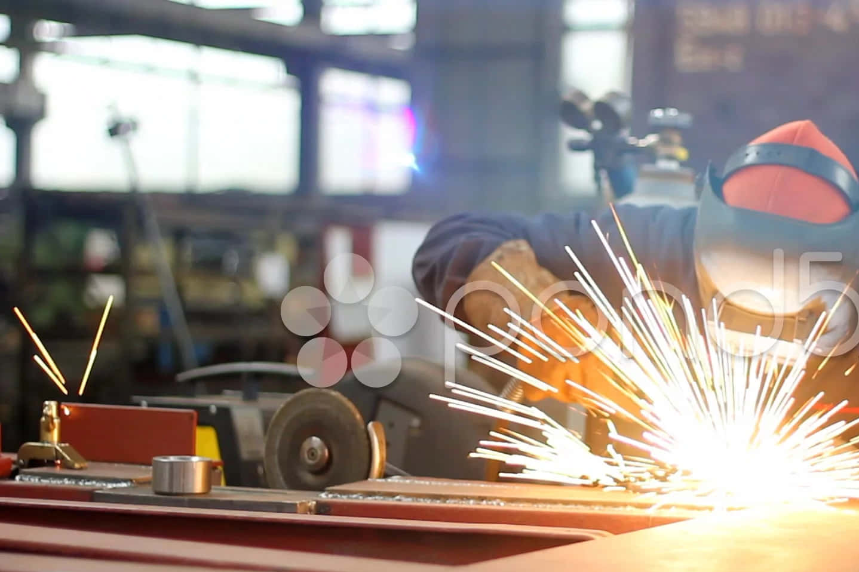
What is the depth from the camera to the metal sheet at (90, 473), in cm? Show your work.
Edges: (15, 475), (151, 475)
Physical span across the view ≈ 16.7 cm
Apparent span = 151 - 15 = 136 px
Focal length ≈ 3360 px
Distance from the camera = focal length · physical span / apparent span = 3360 · 16.7 / 136 = 412.6 cm
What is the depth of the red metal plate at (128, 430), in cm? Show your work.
Edges: (60, 431), (195, 439)
Physical span across the view ≈ 17.0 cm
Apparent span = √((195 - 60)² + (439 - 431)²) = 135 px
Distance from the camera = focal length · physical span / apparent span = 3360 · 17.0 / 135 = 423.1 cm
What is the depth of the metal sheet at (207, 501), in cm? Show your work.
Edges: (94, 491), (316, 503)
Physical span across the view ≈ 25.9 cm
Apparent span = √((316 - 94)² + (503 - 491)²) = 222 px
Distance from the camera = focal length · physical span / apparent span = 3360 · 25.9 / 222 = 392.0 cm
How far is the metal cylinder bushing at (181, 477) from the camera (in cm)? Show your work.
Edges: (151, 475), (211, 475)
Physical span across the view ≈ 7.1 cm
Apparent span = 211 - 151 = 60 px
Distance from the camera = focal length · physical span / apparent span = 3360 · 7.1 / 60 = 397.6 cm
